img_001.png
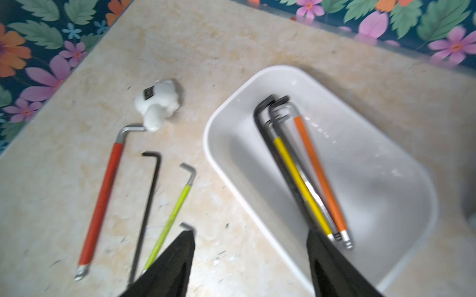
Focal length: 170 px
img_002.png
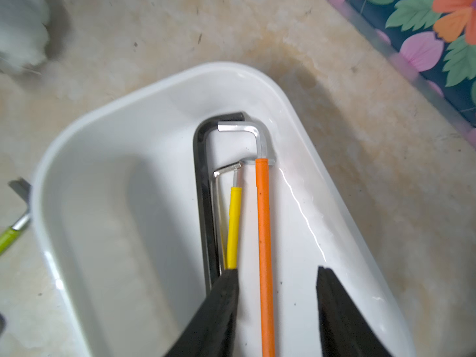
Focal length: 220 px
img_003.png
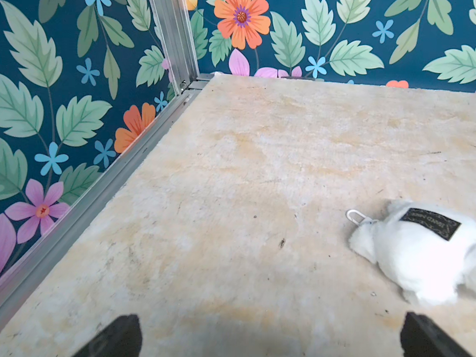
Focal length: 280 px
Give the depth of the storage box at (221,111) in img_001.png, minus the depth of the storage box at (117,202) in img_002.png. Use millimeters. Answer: 39 millimetres.
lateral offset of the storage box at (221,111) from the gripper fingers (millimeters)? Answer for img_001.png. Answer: 29 millimetres to the left.
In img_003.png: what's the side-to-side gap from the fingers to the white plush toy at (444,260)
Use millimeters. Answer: 96 millimetres to the right.
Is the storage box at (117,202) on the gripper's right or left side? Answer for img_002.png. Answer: Left.
